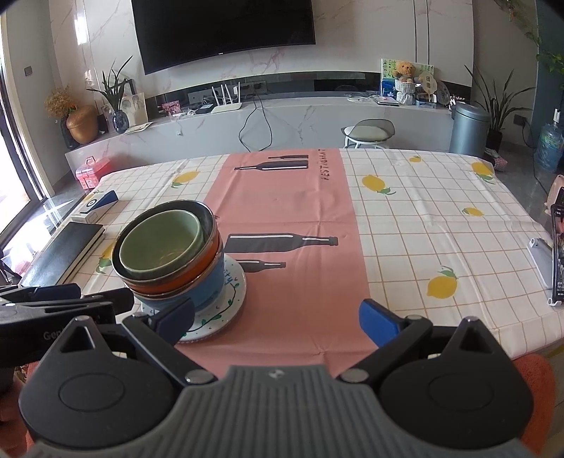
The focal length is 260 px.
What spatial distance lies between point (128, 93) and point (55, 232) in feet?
5.486

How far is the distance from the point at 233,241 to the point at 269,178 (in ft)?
0.646

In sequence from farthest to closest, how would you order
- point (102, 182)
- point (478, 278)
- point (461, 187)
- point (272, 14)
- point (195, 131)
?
point (195, 131)
point (272, 14)
point (102, 182)
point (461, 187)
point (478, 278)

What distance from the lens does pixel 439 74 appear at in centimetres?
128.8

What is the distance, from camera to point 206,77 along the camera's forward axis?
1.532 meters

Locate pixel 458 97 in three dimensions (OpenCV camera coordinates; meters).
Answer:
(1.273, -0.990, 1.336)

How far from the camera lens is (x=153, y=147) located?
5.420ft

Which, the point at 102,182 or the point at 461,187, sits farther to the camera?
the point at 102,182

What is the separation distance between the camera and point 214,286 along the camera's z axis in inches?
10.62

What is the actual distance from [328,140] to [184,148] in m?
0.946

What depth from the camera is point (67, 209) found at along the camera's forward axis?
1517mm

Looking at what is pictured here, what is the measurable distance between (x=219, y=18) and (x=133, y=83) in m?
0.849

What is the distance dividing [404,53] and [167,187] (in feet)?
5.489

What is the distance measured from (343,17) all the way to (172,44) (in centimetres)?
110.9

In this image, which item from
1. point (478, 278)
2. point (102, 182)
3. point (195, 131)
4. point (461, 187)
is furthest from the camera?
point (195, 131)

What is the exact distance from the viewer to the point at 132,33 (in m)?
1.259

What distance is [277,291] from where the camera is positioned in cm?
32.6

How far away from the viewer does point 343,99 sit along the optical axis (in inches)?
58.23

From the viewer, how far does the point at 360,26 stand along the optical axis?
3.898 ft

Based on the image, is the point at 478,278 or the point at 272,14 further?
the point at 272,14

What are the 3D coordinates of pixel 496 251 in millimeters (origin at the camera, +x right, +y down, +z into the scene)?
(358, 22, 321)

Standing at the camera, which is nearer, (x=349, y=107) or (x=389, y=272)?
(x=389, y=272)

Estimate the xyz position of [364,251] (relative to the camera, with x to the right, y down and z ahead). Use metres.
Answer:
(0.124, 0.019, 0.363)
